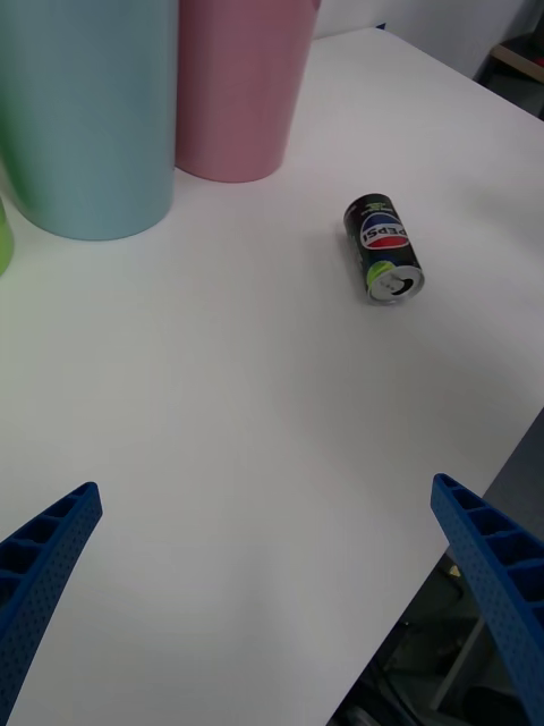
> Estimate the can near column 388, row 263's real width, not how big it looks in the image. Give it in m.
0.048 m
